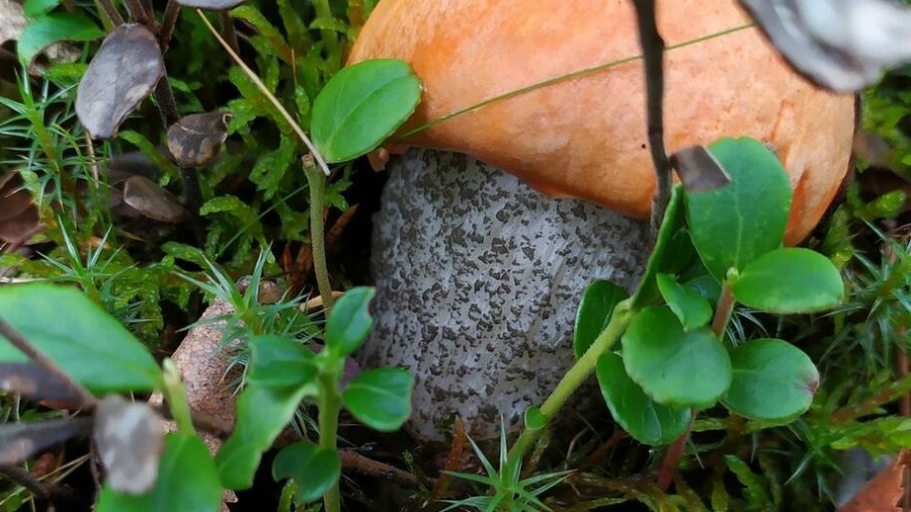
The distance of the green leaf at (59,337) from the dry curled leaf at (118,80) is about 47 mm.
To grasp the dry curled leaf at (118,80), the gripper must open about 9 mm.
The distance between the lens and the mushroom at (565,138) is 179 mm.
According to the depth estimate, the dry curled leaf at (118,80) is 179 mm from the camera.
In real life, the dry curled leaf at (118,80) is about 16 mm long.
